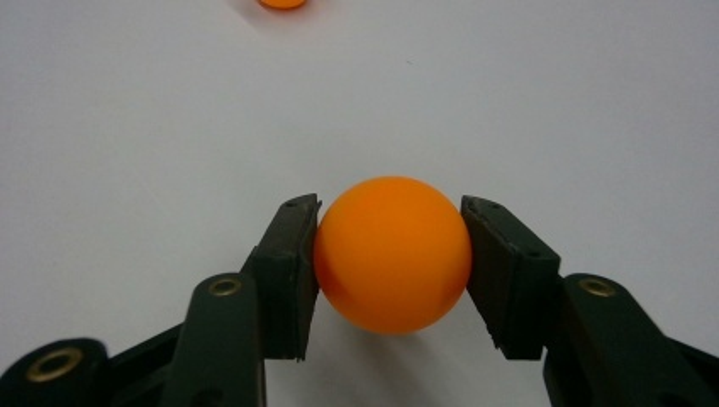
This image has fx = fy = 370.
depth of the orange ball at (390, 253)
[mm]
Around 69 millimetres.
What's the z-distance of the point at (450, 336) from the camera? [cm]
13.2 centimetres, roughly.
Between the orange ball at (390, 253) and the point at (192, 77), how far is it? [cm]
About 15.9 centimetres.
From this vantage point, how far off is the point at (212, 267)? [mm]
That's 137 millimetres.
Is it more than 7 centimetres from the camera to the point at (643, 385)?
No
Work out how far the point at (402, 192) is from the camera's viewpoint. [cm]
7.6 centimetres or so.
